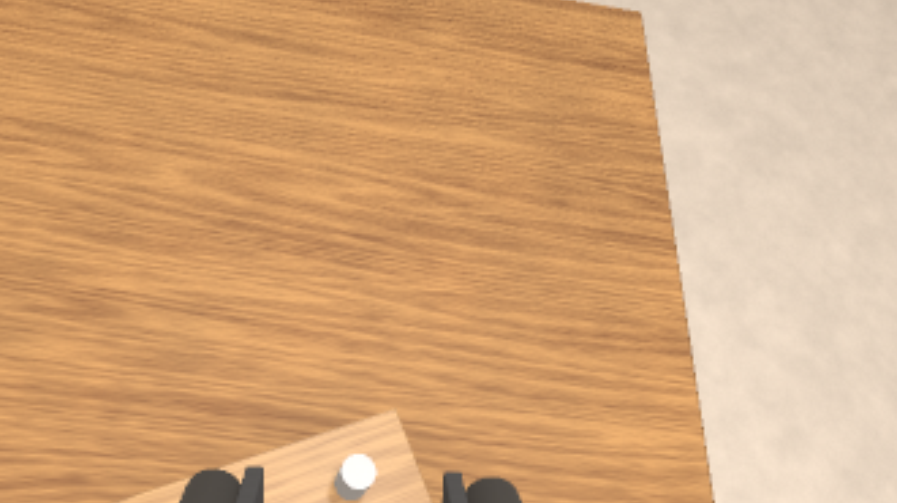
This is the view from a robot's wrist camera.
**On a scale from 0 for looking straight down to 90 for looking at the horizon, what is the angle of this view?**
32°

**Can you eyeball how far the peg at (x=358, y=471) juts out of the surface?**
1.7cm

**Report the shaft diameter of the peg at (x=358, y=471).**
1.1cm

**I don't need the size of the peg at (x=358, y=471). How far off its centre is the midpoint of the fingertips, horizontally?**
4.6cm

